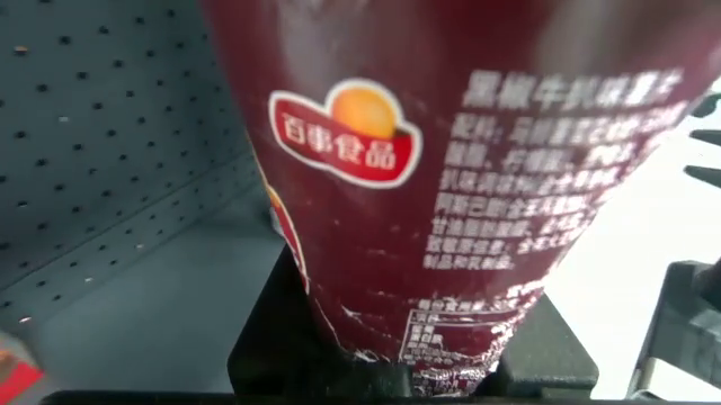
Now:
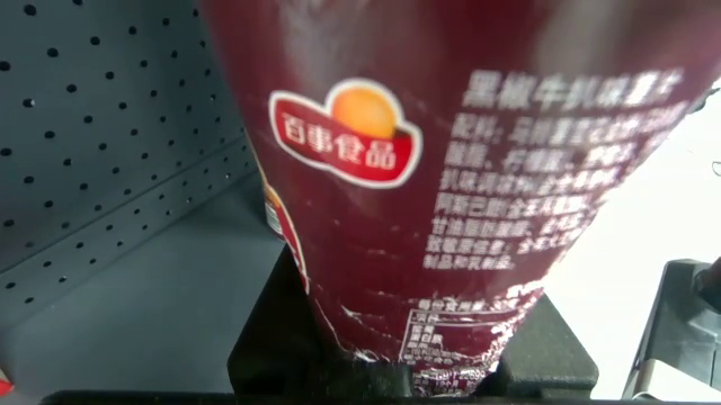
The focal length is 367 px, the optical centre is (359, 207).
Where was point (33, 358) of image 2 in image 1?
[59, 349]
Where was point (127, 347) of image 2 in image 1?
[143, 340]
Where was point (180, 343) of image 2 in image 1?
[192, 338]
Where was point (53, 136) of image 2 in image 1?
[80, 148]
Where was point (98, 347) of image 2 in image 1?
[117, 340]
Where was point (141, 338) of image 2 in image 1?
[156, 332]
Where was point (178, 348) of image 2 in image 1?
[189, 342]
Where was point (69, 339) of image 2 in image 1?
[91, 333]
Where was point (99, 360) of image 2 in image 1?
[118, 352]
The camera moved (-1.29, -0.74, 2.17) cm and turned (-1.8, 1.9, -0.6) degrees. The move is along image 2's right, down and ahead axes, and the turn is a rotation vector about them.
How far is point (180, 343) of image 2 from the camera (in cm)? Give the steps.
Match in image 1: (192, 338)
Lens distortion: small
With the camera's turn undone = (192, 338) rotated by (1.8, -1.9, 0.6) degrees = (178, 325)
Disparity in y = 325 − 343 = -18 px
Pixels from centre = 325 − 207 = 118 px
Depth = (focal length × move down − pixels from centre × move ahead) / disparity = (367 × (-0.74) − 118 × 2.17) / (-18) = (-271.58 − 256.06) / (-18) = -527.64 / (-18) = 29.3 cm
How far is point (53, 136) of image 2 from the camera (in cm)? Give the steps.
Match in image 1: (80, 148)
Lens distortion: small
With the camera's turn undone = (80, 148) rotated by (1.8, -1.9, 0.6) degrees = (59, 131)
Disparity in x = 59 − 53 = 6 px, too small to triangulate
Depth by eye ≈ 25.2 cm
